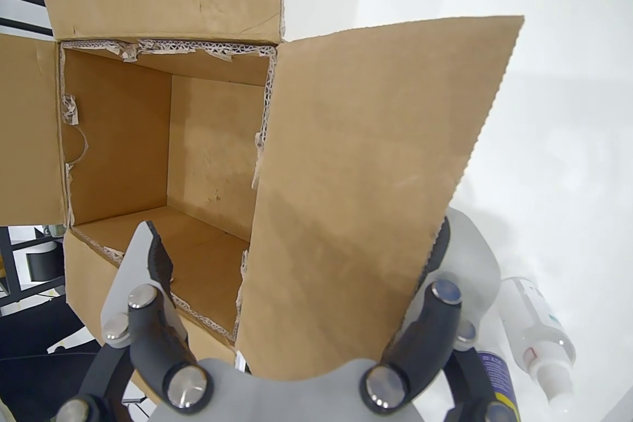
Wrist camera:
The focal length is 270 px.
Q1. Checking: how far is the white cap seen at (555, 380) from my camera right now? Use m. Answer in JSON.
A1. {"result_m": 0.151}

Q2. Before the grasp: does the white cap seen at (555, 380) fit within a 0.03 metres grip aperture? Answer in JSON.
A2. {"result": true}

